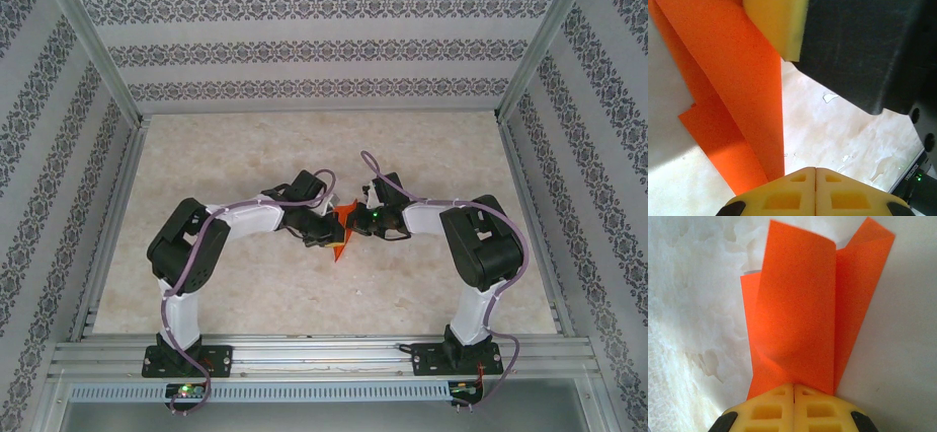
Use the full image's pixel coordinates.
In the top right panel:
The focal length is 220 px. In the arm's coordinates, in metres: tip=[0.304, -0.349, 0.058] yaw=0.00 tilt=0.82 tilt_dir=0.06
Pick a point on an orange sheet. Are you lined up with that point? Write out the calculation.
Orange sheet: pixel (733, 73)
Going straight down, the gripper lands at: (767, 145)
Offset right in the picture: about -0.011 m
Offset up in the picture: about 0.041 m
Picture right, in the arm's axes = (cos(yaw), sin(yaw)) = (cos(0.00), sin(0.00)) = (1.000, 0.000)
Picture up, in the arm's axes = (-sin(yaw), cos(yaw)) = (0.000, 1.000)
Move = offset right * picture right + offset up * picture up = -0.011 * (1.000, 0.000) + 0.041 * (0.000, 1.000) = (-0.011, 0.041) m
Goal = tip + move = (0.304, -0.349) + (-0.011, 0.041) = (0.293, -0.308) m
Distance to move = sqrt((-0.011)^2 + 0.041^2) = 0.042 m
Lined up (within 0.02 m)? 0.042 >= 0.02, so no
